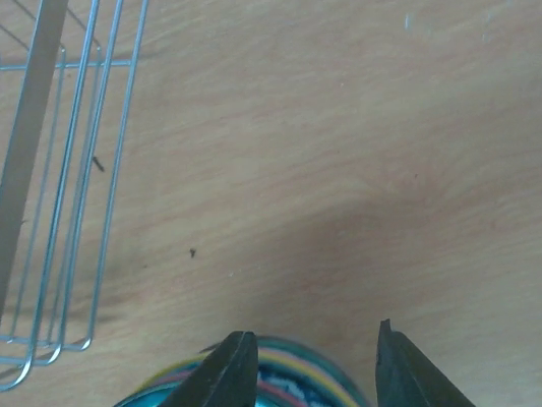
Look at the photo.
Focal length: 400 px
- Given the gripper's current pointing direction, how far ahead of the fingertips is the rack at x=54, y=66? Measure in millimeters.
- 136 mm
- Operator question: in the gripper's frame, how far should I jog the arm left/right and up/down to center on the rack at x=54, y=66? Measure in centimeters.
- left: 13.2 cm, up: 5.1 cm
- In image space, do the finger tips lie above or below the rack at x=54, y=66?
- below
